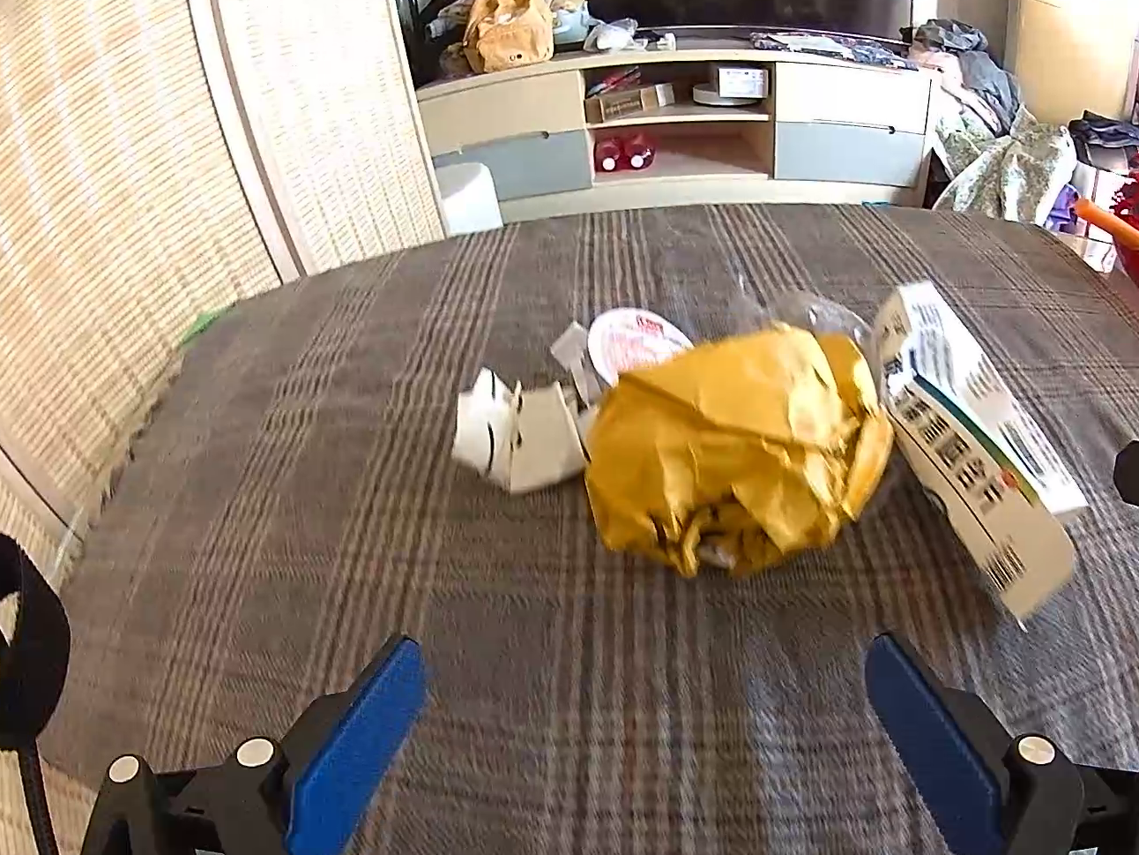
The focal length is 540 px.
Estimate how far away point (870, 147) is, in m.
1.238
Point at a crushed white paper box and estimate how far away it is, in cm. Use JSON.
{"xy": [521, 438], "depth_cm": 27.2}
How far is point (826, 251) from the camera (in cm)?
40.8
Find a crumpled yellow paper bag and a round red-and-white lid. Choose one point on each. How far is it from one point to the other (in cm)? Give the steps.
Crumpled yellow paper bag: at (731, 454), depth ≈ 17.6 cm
Round red-and-white lid: at (636, 345), depth ≈ 28.2 cm
Difference in the image plane ≈ 7.2 cm
Depth difference = 28.2 − 17.6 = 10.6 cm
Total distance = √(difference in the image plane² + depth difference²) = √(7.2² + 10.6²) = 12.8 cm
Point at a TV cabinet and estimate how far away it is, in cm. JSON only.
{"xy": [683, 120], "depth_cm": 124.6}
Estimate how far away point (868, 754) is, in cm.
17.2
